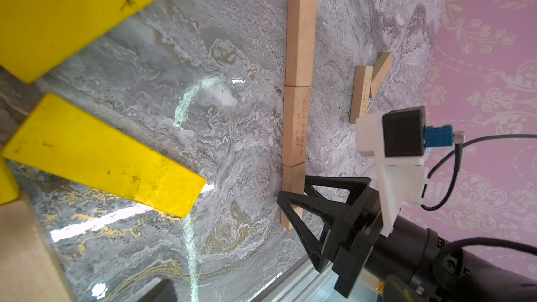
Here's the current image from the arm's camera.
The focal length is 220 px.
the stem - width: 0.027 m
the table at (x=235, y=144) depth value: 0.184 m
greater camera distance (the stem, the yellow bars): The stem
